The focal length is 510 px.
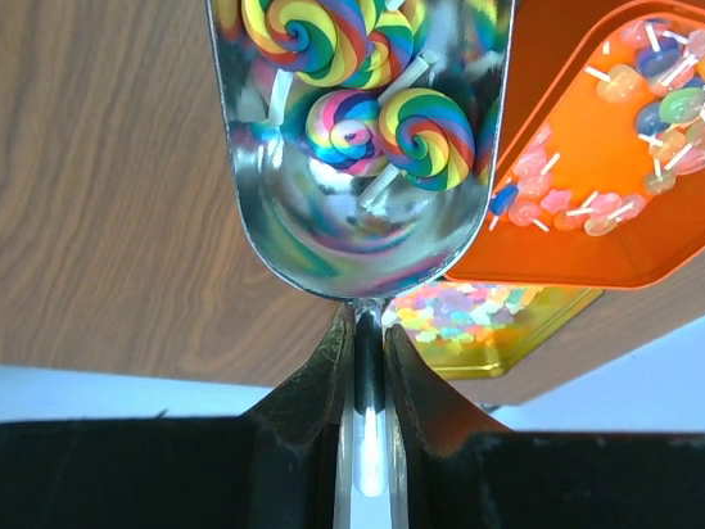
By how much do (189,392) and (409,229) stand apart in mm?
509

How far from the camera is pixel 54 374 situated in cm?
51.2

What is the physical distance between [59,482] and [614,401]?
753 mm

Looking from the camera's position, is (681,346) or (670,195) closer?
(670,195)

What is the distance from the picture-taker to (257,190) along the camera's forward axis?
119 millimetres

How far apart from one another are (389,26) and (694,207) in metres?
0.32

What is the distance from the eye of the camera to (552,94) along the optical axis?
0.685 feet

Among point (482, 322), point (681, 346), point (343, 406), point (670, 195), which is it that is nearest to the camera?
point (343, 406)

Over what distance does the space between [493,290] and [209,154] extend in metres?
0.27

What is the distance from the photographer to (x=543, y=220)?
0.36 meters

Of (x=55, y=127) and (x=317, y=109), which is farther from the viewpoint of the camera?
(x=55, y=127)

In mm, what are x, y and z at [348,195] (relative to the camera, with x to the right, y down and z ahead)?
(-1, -17, 122)

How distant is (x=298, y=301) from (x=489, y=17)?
34.5 centimetres

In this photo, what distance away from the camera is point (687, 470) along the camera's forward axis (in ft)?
0.10

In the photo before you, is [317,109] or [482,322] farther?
[482,322]

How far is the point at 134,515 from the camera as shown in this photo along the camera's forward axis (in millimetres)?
31

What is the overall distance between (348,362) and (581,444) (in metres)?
0.07

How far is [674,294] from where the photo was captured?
51.9cm

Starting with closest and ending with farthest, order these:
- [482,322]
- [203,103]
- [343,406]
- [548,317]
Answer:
[343,406], [203,103], [548,317], [482,322]

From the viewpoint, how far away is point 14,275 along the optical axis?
0.35 metres

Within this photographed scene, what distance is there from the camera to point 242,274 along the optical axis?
38.3 cm

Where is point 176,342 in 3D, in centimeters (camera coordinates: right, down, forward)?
(-15.7, 7.0, 45.9)

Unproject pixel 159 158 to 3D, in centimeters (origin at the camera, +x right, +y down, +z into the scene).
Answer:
(-10.6, -5.8, 28.2)
